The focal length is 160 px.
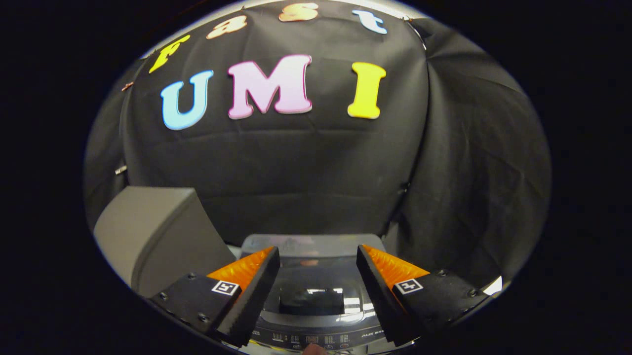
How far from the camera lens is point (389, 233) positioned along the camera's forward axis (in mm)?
1016

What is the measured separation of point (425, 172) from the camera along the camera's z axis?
72.0 cm

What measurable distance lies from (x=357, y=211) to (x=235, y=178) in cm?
70.0

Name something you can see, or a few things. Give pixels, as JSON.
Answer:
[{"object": "washing machine lid", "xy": [313, 288]}, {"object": "grey box", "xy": [153, 231]}, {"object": "control panel", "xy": [311, 339]}]

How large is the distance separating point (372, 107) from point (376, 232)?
935 mm

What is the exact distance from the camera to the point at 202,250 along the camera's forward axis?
0.23 metres

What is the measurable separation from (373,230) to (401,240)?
0.745 feet

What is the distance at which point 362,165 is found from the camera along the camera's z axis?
770 millimetres

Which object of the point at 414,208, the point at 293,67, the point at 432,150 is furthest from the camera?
the point at 414,208

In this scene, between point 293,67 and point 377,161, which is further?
point 377,161

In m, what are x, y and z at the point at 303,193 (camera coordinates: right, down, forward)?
(-0.077, 0.051, 0.808)

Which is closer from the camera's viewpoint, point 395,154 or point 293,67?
point 293,67

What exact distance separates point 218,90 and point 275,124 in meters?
0.33

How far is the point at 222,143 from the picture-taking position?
614 millimetres

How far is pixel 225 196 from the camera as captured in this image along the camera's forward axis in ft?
2.46

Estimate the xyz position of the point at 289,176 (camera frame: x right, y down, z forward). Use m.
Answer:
(-0.141, -0.042, 0.749)

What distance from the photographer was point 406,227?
86.9 cm

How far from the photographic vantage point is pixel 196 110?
1.620ft
